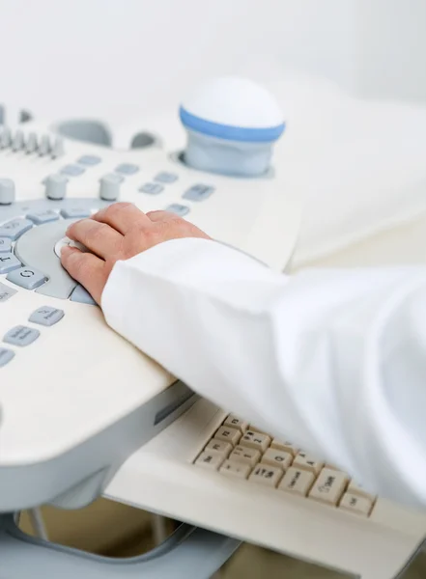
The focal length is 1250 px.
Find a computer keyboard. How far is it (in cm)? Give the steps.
Pixel: (281, 466)
Edges: (210, 439), (374, 503)
Apparent size = √((374 - 210)² + (503 - 439)²) = 176 px
True size ≈ 11.1 cm
Distance from the camera = focal length × true size / apparent size = 1250 × 11.1 / 176 = 78.8 cm
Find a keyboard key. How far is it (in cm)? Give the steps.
Pixel: (329, 486)
Edges: (315, 500), (344, 473)
Apparent size = √((344 - 315)² + (500 - 473)²) = 40 px
True size ≈ 2.4 cm
Distance from the camera = focal length × true size / apparent size = 1250 × 2.4 / 40 = 75.0 cm
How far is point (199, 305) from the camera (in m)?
0.79
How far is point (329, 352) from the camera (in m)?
0.74
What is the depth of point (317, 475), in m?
0.78
